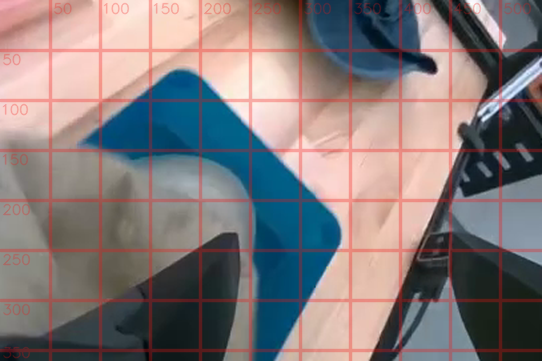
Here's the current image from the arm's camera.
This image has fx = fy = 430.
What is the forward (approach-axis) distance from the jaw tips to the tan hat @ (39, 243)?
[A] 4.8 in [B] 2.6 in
B
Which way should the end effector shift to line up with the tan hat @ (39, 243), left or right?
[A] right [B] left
B
